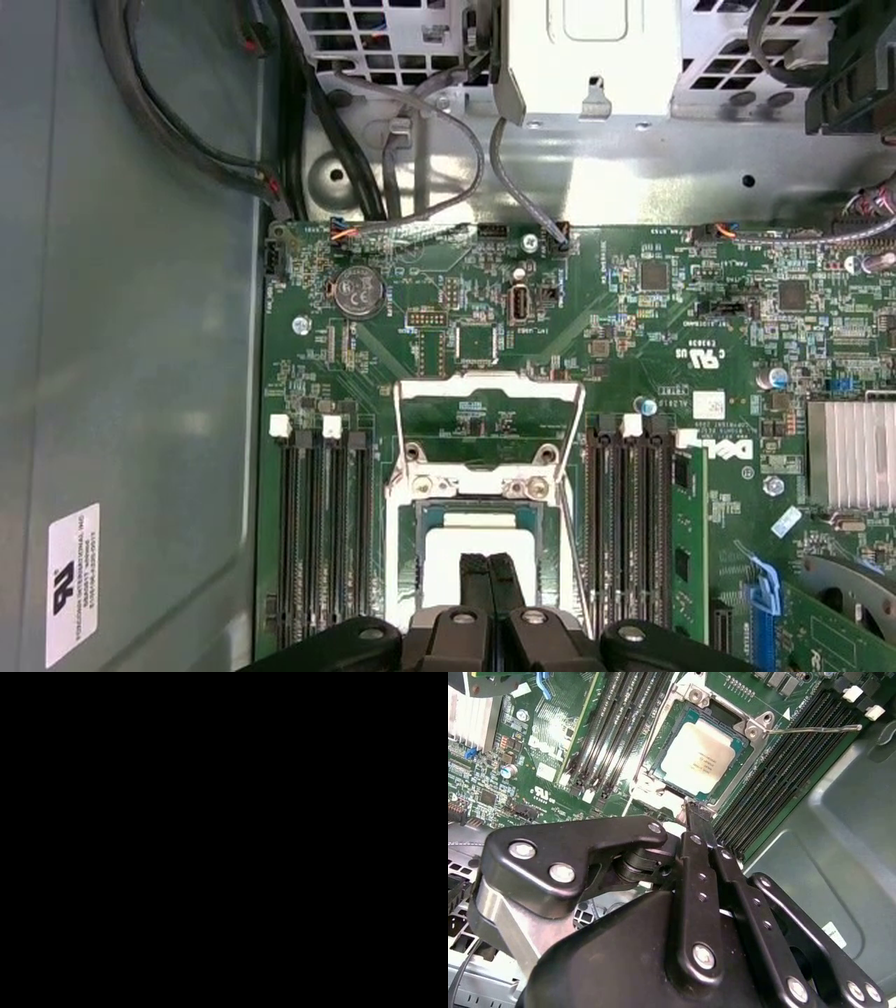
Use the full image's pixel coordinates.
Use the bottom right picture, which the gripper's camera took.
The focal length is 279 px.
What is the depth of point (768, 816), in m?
0.227
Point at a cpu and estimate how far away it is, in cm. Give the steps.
Pixel: (701, 757)
Opposite edges: (678, 787), (716, 729)
Size in pixels = sqrt((716 - 678)^2 + (787 - 729)^2) = 69 px
Actual size ≈ 4.8 cm
Depth = focal length * actual size / size in pixels = 279 * 4.8 / 69 = 19.4 cm
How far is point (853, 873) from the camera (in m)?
0.154
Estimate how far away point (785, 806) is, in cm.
22.2
